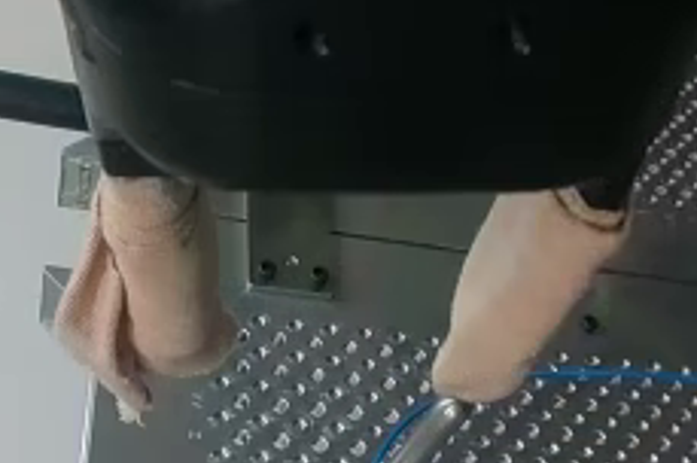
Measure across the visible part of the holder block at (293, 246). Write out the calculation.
Actual span ≈ 5.3 cm
Edge pixels: (248, 246), (336, 246)
Span in pixels = 336 - 248 = 88 px
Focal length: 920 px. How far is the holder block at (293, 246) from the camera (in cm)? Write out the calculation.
Depth = focal length · actual span / span in pixels = 920 · 5.3 / 88 = 55.4 cm
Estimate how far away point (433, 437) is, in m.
0.31
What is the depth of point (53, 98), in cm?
59.6
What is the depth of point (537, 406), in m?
0.51
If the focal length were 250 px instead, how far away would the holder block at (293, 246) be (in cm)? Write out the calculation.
Depth = focal length · actual span / span in pixels = 250 · 5.3 / 88 = 15.1 cm
